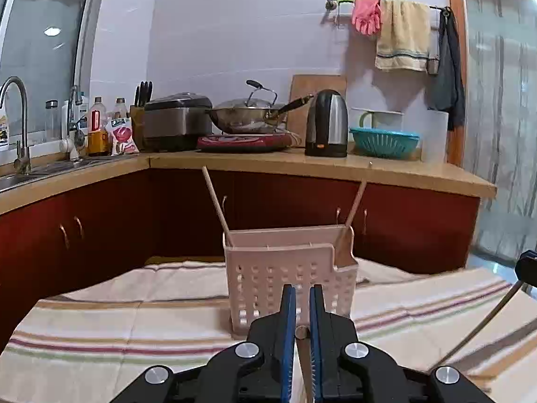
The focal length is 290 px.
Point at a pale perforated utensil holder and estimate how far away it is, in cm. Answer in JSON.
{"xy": [264, 259], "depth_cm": 35.1}
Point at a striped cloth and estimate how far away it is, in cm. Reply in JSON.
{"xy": [82, 344], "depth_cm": 31.1}
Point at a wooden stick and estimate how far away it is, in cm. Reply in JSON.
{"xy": [225, 236], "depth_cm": 37.6}
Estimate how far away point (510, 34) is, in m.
1.061
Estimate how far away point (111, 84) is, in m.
1.192
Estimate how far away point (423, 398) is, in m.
0.062
